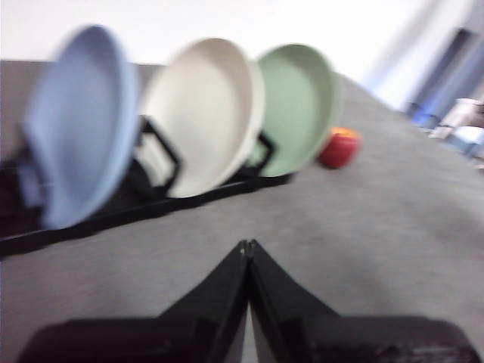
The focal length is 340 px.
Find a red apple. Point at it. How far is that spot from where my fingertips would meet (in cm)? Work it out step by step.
Where the fingertips would meet: at (250, 264), depth ≈ 12.3 cm
Red apple: at (342, 147), depth ≈ 61.8 cm
Ahead = object depth − fingertip depth = 61.8 − 12.3 = 49.5 cm
Right of the fingertips ≈ 16.9 cm
Down from the fingertips ≈ -9.1 cm
Straight-line distance = √(ahead² + right² + down²) = √(49.5² + 16.9² + (-9.1)²) = 53.1 cm
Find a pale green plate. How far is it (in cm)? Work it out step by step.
Location: (301, 82)
Opposite edges: (298, 44), (301, 166)
Apparent size = √((301 − 298)² + (166 − 44)²) = 122 px
True size ≈ 18.4 cm
Depth = focal length × true size ÷ apparent size = 340 × 18.4 ÷ 122 = 51.3 cm
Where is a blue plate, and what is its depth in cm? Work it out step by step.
Location: (81, 125)
Opposite edges: (81, 32), (81, 221)
Apparent size = 221 − 32 = 189 px
True size ≈ 19.4 cm
Depth = focal length × true size ÷ apparent size = 340 × 19.4 ÷ 189 = 34.9 cm
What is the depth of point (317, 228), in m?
0.50
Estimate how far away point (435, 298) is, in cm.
46.8
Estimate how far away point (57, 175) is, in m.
0.38
